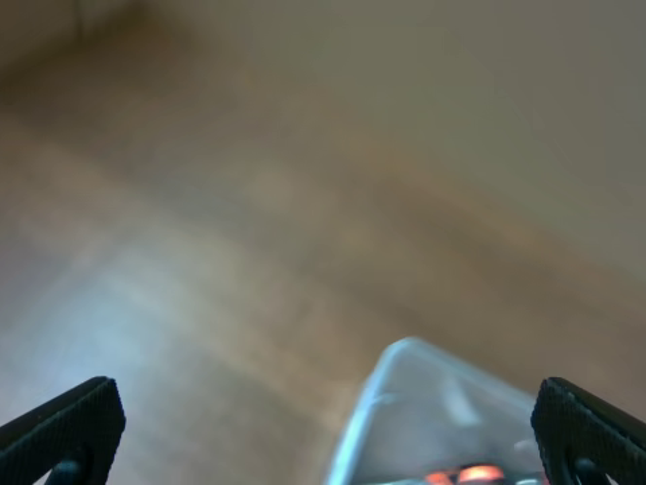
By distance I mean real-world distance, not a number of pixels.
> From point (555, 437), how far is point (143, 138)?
around 532 millimetres
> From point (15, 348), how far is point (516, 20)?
around 570 millimetres
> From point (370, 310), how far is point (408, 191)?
around 180 millimetres
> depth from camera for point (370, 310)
around 477 millimetres
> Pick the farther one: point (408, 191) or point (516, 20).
point (408, 191)
